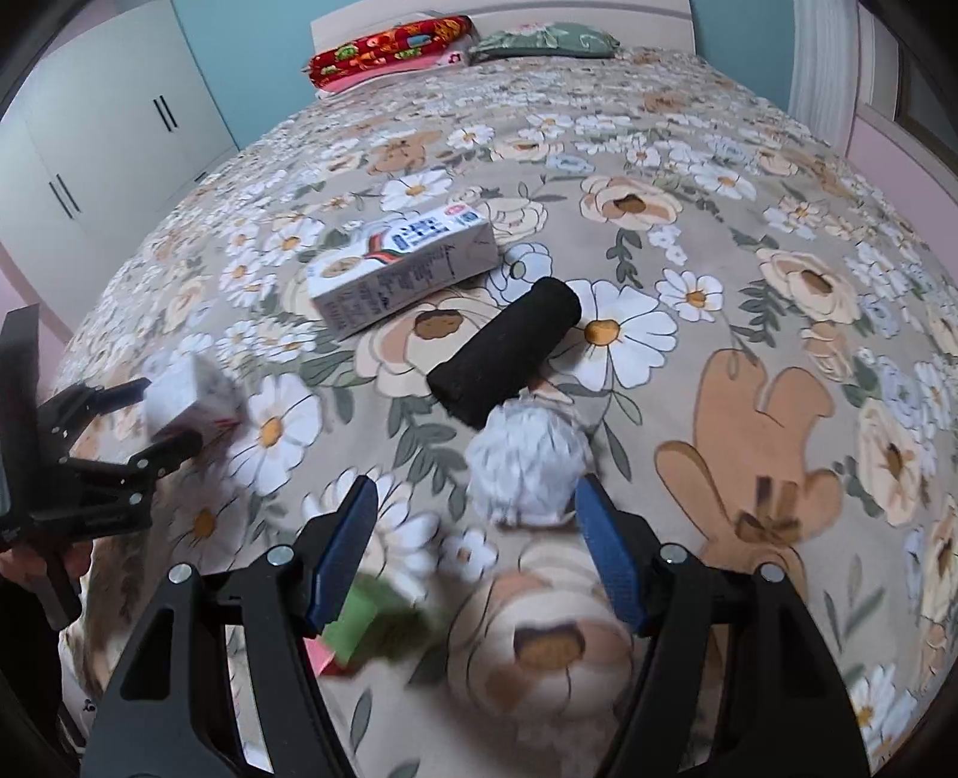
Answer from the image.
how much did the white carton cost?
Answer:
can't tell from the photo
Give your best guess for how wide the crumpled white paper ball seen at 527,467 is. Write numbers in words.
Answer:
Five centimetres
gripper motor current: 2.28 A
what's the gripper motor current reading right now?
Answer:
2.28 A
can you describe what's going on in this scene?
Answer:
a black gripper is reaching over a bed with a flowery sheet, where a white printed carton, a black roll-shaped thing, a crumpled white ball and a green and pink item are lying. on the left, another gripper held by a hand is around a small whitish object. behind the bed there's a blue wall, white cupboards and some folded bedding and a pillow.
